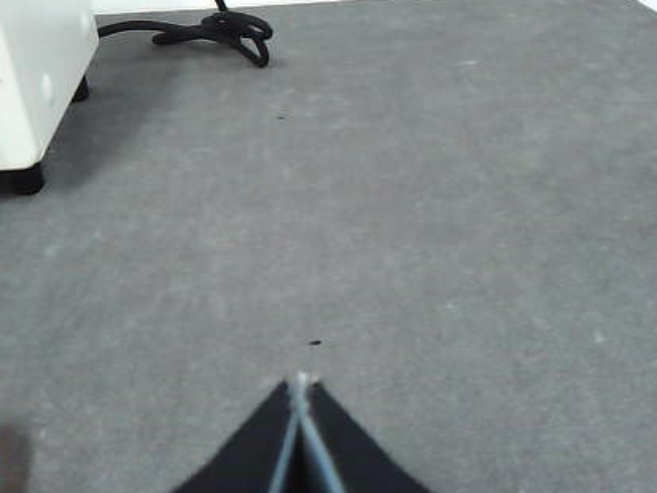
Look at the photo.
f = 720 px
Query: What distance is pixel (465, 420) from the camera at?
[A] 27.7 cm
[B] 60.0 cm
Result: A
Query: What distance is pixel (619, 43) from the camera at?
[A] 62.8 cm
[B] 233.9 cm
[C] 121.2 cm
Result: A
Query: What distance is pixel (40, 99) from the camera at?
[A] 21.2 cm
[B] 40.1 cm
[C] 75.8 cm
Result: B
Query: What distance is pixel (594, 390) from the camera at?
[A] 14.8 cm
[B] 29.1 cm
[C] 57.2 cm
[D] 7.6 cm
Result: B
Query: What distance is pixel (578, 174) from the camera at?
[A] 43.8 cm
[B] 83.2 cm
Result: A
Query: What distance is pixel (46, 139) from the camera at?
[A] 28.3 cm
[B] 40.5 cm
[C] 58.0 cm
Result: B
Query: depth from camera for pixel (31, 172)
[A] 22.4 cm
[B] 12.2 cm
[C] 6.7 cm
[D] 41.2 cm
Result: D
